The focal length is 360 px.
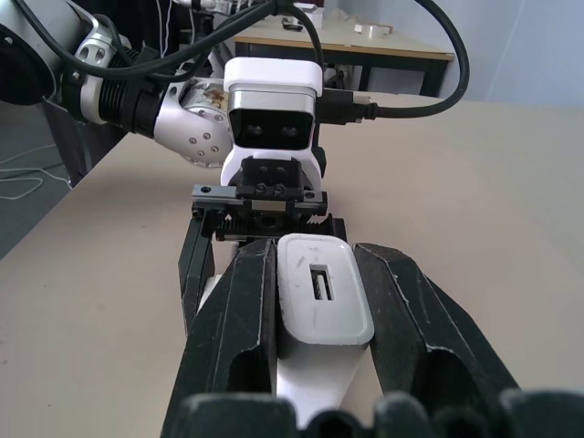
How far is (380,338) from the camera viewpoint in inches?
3.05

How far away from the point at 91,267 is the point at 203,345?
195mm

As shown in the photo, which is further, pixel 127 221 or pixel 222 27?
pixel 127 221

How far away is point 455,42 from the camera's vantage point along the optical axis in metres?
0.21

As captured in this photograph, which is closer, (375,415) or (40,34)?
(375,415)

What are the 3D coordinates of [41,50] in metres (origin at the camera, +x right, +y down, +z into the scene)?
(-0.156, -0.106, 0.225)

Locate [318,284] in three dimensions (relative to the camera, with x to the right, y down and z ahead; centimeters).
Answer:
(0.8, 1.7, 9.1)

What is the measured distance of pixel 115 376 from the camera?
166 mm

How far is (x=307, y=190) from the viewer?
0.20 meters

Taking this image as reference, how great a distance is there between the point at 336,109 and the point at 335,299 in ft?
0.44

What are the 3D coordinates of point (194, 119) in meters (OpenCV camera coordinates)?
(-0.067, -0.071, 0.258)

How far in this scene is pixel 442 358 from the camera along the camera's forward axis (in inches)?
2.38

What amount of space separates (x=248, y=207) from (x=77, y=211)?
0.16m

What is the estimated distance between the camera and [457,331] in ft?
0.21

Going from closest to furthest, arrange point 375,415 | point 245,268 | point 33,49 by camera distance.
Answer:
point 375,415, point 245,268, point 33,49

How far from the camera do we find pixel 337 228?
0.20m

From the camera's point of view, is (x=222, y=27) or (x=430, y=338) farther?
(x=222, y=27)

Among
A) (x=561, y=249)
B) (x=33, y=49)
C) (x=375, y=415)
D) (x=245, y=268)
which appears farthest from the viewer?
(x=561, y=249)

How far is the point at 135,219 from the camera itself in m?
0.27

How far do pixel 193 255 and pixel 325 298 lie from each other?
104 mm

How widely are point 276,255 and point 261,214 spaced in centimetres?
10.1

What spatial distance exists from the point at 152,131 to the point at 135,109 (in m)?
0.02

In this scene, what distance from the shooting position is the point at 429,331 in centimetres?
6.2
